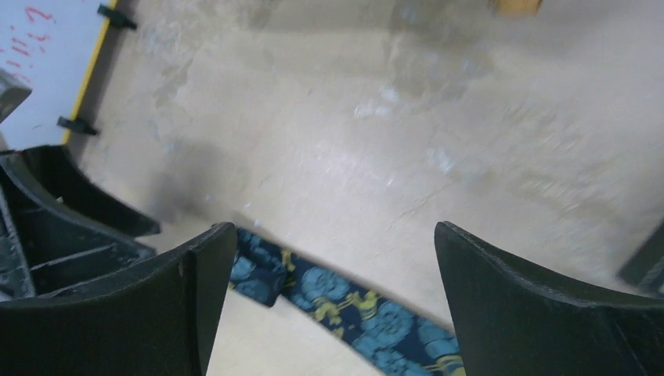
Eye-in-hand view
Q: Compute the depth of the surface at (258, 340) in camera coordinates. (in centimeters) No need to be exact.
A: That's 32 centimeters.
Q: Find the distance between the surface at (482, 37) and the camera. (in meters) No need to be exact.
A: About 0.26 meters from the camera.
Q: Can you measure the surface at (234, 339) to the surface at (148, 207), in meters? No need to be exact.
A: Just about 0.19 meters.
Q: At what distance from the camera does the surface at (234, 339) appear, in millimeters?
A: Estimated at 330 millimeters.
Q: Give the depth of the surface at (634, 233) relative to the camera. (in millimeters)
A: About 211 millimeters from the camera.
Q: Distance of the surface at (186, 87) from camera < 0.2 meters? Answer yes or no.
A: No
